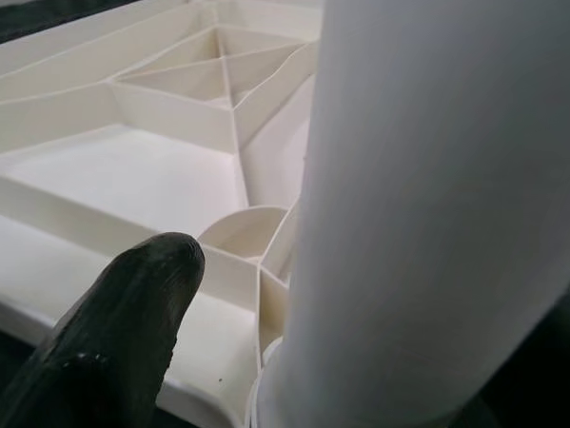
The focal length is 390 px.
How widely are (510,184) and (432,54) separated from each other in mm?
15

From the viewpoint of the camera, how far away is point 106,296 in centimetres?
6.4

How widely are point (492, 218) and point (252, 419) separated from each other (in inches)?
2.79

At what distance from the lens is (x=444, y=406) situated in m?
0.063

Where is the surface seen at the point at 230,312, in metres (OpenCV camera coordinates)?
(-0.020, 0.035, 0.139)

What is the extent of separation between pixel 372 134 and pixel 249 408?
0.077 meters

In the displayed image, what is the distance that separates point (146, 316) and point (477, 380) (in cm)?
5.5

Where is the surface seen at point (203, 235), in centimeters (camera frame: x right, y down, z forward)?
(-3.1, 0.8, 14.5)

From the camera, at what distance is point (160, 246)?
8.2 cm

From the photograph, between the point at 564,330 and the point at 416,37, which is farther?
the point at 564,330

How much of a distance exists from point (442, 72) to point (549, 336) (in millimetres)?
50

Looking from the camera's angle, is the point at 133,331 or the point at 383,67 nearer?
the point at 383,67

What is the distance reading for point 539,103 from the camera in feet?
0.108

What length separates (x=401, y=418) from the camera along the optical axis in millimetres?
61

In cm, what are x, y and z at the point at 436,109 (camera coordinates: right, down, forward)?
(1.3, -0.9, 3.4)

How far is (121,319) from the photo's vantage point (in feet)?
0.202

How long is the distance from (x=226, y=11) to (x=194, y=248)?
355 mm

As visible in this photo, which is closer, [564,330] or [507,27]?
[507,27]

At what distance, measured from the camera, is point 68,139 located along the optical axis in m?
0.230

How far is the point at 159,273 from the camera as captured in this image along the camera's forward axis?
7.4cm

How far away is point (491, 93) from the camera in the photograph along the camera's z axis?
3.3 cm
